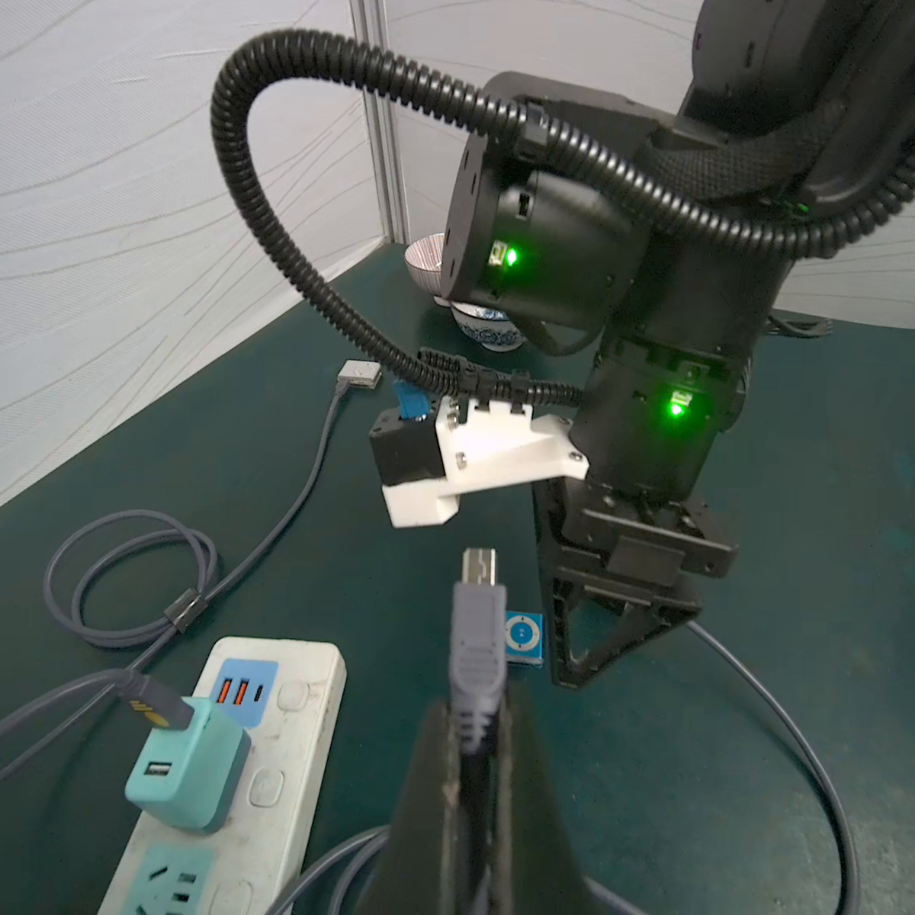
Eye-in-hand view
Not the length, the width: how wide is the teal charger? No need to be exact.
2 inches
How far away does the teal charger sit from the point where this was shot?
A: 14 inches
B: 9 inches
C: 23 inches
B
